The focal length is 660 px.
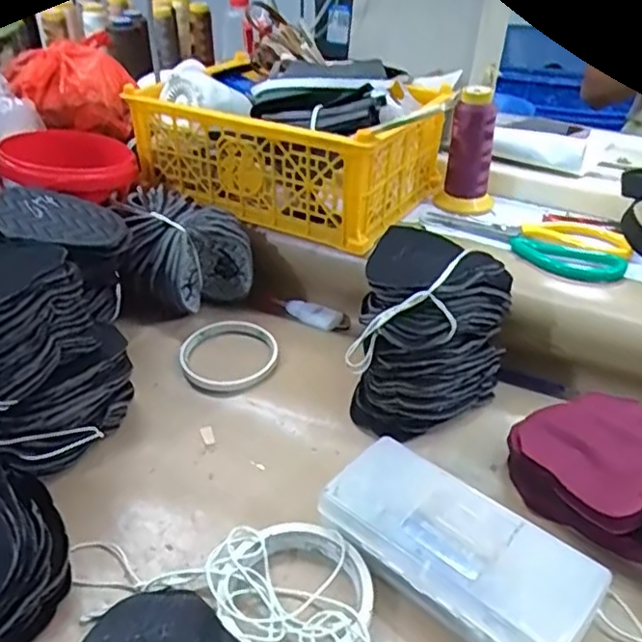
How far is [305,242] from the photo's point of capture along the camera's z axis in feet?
2.059

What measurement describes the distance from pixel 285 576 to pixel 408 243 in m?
0.263

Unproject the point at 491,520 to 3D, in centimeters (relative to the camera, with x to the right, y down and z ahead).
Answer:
(10.1, 11.9, 39.4)

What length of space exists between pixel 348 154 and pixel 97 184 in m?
0.240

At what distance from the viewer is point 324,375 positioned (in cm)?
55.7

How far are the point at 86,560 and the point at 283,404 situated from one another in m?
0.187

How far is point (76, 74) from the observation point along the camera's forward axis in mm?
692

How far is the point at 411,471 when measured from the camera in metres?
0.427

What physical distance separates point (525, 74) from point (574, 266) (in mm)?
1183

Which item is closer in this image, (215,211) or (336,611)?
(336,611)

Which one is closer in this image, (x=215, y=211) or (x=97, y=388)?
(x=97, y=388)

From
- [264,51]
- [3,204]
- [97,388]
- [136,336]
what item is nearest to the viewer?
[97,388]

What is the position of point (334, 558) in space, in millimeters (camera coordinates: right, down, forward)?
(9, 150, 416)

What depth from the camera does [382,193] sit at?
23.78 inches

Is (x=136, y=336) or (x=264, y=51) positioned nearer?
(x=136, y=336)

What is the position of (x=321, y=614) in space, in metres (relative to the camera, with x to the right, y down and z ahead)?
(0.000, 0.170, 0.383)

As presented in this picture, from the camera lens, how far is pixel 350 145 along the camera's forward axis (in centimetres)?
54.4

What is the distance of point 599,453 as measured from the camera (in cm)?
43.9

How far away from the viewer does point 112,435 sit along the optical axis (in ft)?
1.675

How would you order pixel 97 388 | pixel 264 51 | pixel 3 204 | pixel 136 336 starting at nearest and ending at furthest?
pixel 97 388
pixel 3 204
pixel 136 336
pixel 264 51

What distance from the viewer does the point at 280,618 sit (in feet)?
1.262

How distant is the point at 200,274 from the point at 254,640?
352mm

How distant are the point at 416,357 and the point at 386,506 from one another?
0.128m
